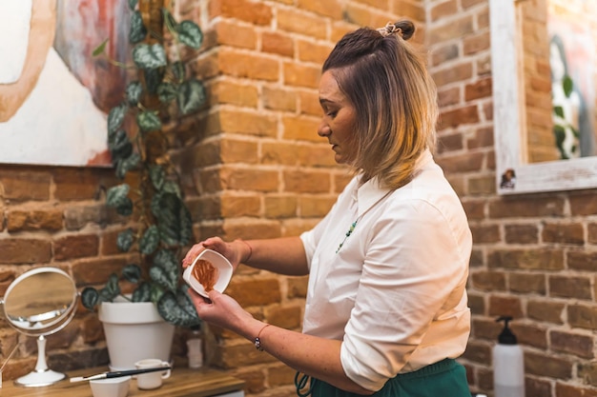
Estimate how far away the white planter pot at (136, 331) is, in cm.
177.1
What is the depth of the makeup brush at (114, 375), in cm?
154.1
